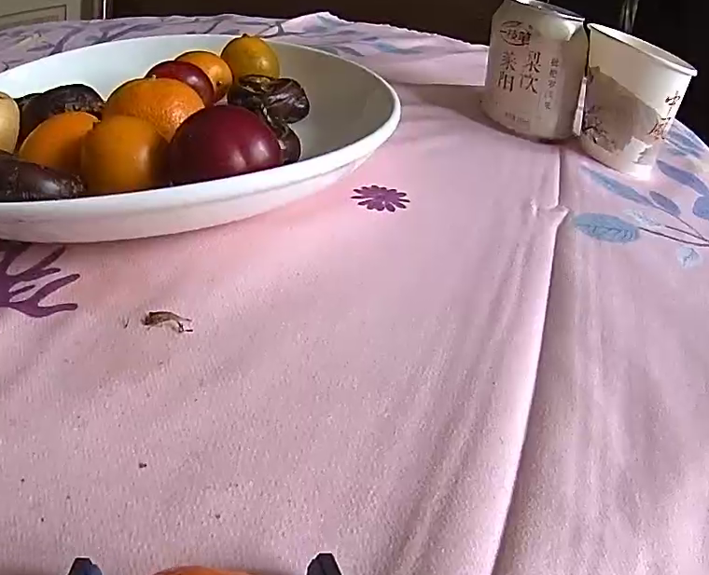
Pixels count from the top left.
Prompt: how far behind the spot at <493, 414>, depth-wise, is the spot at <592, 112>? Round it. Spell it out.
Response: Eighteen centimetres

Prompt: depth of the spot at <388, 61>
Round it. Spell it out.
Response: Forty-six centimetres

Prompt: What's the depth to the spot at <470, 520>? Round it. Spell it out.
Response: Fourteen centimetres

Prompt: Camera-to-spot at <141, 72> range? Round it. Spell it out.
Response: Thirty-five centimetres

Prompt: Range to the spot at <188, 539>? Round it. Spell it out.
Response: Twelve centimetres

